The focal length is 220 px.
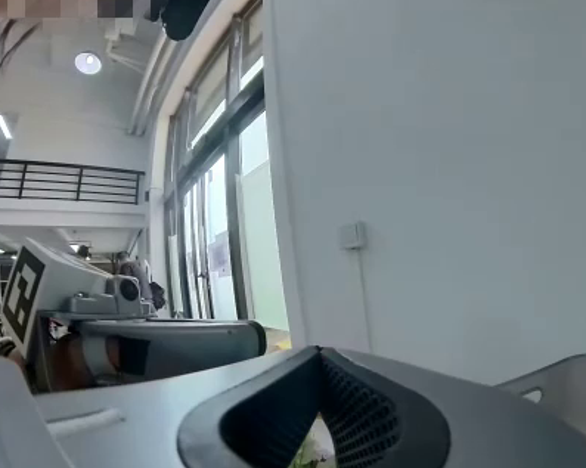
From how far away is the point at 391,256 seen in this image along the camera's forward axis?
2.020ft

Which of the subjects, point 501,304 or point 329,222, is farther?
point 329,222

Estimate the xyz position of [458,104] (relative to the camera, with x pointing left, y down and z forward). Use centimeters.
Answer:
(-44.0, -36.4, 46.4)

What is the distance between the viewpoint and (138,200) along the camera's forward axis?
4773 millimetres

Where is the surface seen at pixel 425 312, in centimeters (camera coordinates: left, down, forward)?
(-36.3, 21.9, 53.1)

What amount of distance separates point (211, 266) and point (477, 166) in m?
2.411

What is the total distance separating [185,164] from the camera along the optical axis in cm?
291.1

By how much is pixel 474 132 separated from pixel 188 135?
3830 mm

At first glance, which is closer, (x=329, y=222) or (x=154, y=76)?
(x=329, y=222)

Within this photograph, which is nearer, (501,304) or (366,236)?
(501,304)

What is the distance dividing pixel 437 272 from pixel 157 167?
16.056 feet

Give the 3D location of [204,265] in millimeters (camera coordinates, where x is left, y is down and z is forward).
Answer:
(1010, 346, 2490)

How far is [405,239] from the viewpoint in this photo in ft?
1.924

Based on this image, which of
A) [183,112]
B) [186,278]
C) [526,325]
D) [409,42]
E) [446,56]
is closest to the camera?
[526,325]

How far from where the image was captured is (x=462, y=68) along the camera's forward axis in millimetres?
441

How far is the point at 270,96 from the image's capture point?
1.071 meters

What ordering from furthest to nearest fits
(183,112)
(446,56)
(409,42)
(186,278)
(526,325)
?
(183,112) > (186,278) > (409,42) > (446,56) > (526,325)

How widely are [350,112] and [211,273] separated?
2.165m

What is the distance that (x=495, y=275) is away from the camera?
1.326ft

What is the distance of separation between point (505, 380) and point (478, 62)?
0.863 metres

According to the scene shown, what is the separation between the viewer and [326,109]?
0.811 m

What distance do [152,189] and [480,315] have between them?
4857 millimetres

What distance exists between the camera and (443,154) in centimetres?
50.4
